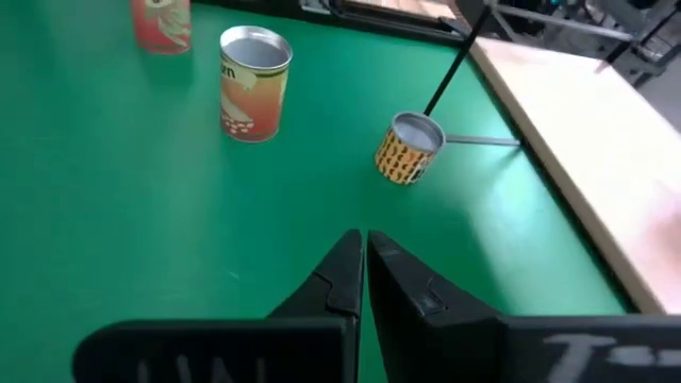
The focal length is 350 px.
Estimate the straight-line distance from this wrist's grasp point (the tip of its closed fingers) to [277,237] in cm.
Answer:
22.6

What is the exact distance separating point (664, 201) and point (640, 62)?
370.0cm

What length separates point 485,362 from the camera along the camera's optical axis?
0.124 feet

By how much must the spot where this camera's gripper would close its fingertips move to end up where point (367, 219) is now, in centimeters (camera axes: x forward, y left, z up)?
(25.5, -2.2, -1.3)

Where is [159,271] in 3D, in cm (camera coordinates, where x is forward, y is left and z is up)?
(27.8, 14.3, -6.6)

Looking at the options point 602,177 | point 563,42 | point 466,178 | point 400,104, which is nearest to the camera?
point 602,177

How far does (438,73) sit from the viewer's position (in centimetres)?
59.7

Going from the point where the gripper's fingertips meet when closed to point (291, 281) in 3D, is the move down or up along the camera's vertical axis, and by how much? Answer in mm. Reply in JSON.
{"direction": "down", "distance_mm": 61}

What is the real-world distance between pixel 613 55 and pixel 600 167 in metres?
0.222

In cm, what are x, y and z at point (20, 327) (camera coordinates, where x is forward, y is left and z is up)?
(23.3, 21.4, -9.3)

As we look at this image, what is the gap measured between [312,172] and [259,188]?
0.063m

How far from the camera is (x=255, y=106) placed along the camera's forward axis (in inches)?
13.85

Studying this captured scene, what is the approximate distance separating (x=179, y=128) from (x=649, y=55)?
409.5cm

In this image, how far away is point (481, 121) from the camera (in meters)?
0.539

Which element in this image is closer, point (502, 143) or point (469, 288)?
point (469, 288)

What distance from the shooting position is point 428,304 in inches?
2.44

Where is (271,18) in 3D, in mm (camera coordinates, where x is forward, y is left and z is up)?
(567, 106, 283)

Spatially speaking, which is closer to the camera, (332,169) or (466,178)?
(332,169)

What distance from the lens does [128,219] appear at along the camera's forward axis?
11.69 inches

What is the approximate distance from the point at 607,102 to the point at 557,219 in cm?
15.9

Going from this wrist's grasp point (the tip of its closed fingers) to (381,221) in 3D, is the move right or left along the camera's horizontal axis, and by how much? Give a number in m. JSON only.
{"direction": "right", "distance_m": 0.037}

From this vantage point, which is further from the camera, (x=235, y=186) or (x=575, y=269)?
(x=575, y=269)

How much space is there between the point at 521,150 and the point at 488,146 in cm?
6.0

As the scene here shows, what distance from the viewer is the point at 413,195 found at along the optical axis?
0.403 m

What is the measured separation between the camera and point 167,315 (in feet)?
0.853

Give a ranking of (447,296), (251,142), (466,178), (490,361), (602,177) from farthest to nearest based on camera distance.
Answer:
(466,178) > (251,142) > (602,177) > (447,296) > (490,361)

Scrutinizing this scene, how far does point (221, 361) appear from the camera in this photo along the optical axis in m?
0.035
